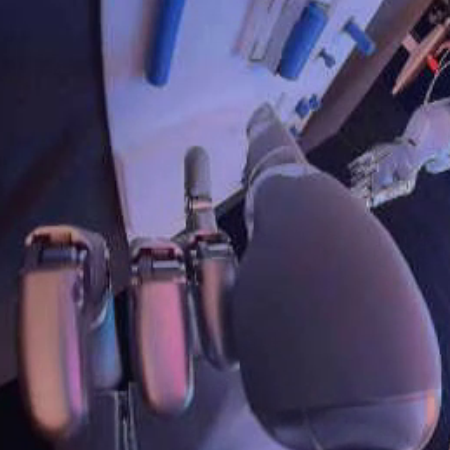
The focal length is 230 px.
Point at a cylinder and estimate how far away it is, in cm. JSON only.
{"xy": [303, 39], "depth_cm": 17.8}
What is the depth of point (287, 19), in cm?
16.7
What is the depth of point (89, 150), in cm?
14.4
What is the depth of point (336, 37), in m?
0.264
